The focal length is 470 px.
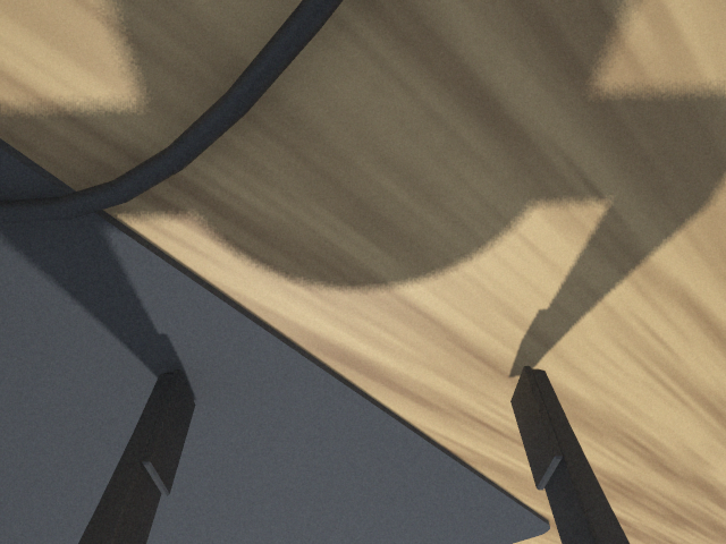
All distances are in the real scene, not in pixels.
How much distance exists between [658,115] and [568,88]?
0.73 inches

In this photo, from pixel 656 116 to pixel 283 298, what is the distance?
0.083m

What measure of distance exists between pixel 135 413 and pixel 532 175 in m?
0.121

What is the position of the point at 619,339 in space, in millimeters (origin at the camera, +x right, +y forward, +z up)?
(69, 125, -18)

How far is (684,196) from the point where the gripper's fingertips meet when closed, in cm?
8.7

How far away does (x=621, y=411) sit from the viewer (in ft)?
0.488

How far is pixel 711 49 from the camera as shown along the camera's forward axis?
76mm

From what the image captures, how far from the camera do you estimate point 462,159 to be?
8.7 cm

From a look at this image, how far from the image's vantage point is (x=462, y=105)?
0.080 meters

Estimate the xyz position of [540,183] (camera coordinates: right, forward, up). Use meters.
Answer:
(0.035, 0.091, 0.017)

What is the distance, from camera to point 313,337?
118 mm

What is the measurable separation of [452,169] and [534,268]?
0.111 ft

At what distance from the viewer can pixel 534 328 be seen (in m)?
0.120

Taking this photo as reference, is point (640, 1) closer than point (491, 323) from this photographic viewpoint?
Yes

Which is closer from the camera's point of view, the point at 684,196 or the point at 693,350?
the point at 684,196

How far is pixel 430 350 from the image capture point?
0.124 meters

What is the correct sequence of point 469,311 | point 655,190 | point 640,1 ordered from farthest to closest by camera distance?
point 469,311 > point 655,190 > point 640,1

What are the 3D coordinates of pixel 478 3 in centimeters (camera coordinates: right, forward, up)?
(1.7, 7.0, 4.0)

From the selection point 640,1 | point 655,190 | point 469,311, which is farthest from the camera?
point 469,311

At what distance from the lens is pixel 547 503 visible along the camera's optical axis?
0.193 metres

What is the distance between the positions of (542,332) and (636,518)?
0.150 m

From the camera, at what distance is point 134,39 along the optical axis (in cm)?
7.1

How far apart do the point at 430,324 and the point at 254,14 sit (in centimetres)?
7.8

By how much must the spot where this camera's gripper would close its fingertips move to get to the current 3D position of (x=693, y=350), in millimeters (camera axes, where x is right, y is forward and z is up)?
(94, 5, 8)
